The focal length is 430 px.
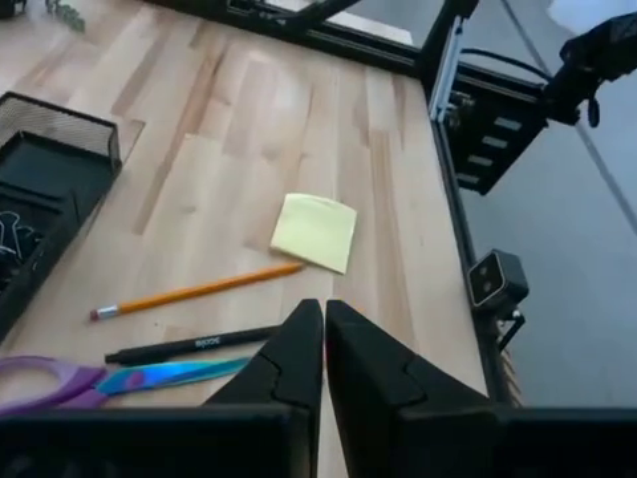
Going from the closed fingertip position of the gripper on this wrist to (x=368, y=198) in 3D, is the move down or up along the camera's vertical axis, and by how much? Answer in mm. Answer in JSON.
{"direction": "up", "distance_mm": 65}

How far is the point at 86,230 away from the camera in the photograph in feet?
1.164

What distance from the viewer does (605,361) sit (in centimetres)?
159.0

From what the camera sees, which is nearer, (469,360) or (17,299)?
(17,299)

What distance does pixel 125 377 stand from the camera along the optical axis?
28.5 cm

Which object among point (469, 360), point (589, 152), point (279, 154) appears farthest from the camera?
point (589, 152)

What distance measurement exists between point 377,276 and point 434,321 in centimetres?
6.6

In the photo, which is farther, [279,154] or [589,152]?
[589,152]

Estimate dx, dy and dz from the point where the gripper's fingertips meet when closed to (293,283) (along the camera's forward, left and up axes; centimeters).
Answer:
(27.6, 2.4, -2.0)

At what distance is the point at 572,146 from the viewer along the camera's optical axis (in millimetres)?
2577

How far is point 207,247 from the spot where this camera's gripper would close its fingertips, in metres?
0.291

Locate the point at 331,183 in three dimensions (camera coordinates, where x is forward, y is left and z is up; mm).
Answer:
(487, -13, 62)

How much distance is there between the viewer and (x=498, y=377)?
38.9 centimetres

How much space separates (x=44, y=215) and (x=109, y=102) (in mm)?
199

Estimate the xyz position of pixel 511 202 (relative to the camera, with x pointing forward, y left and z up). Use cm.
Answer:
(204.9, -88.4, 16.8)

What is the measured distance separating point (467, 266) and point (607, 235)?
2011 mm

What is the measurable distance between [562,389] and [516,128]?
3.496 ft

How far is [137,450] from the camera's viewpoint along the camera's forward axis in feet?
0.111

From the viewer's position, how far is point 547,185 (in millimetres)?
2228

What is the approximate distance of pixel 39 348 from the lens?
0.933 ft

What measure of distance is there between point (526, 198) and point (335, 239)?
193.9 cm

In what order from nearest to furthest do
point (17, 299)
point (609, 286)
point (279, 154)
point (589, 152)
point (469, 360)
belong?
point (17, 299), point (469, 360), point (279, 154), point (609, 286), point (589, 152)

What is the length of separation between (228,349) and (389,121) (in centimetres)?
40.7

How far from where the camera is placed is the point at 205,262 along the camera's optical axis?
37.2cm

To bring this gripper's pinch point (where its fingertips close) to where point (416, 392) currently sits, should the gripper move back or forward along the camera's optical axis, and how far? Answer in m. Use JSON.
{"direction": "back", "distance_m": 0.048}

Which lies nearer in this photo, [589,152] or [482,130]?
[482,130]

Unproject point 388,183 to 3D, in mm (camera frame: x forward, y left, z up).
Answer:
(518, -81, 65)
